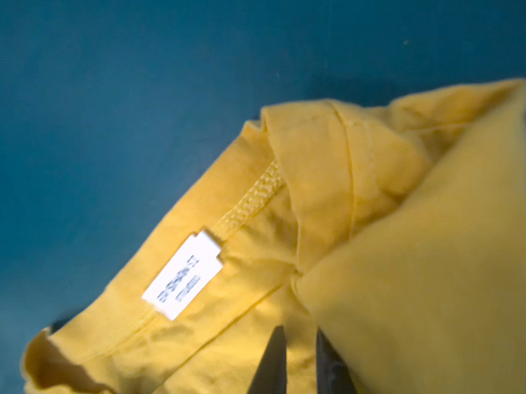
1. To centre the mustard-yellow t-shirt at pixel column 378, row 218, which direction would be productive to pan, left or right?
right
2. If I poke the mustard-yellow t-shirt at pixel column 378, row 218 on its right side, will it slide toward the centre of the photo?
yes
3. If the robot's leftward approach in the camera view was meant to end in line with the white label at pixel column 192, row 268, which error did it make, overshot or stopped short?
stopped short
